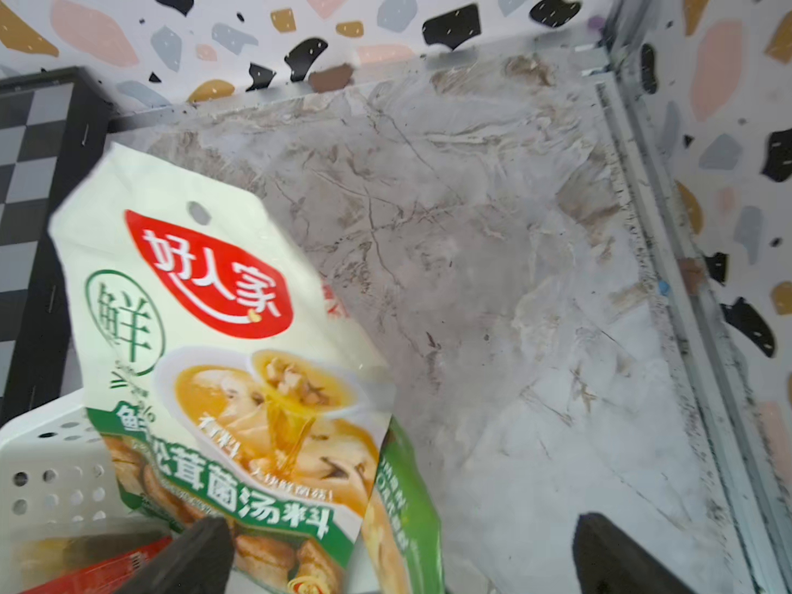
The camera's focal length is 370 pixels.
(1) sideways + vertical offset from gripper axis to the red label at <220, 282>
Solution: Left by 75 millimetres / up by 36 millimetres.
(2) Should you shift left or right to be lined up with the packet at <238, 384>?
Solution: Left.
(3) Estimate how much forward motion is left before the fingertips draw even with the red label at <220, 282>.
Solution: Around 76 millimetres.
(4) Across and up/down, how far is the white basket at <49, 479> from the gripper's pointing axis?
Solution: Left by 226 millimetres / down by 98 millimetres.
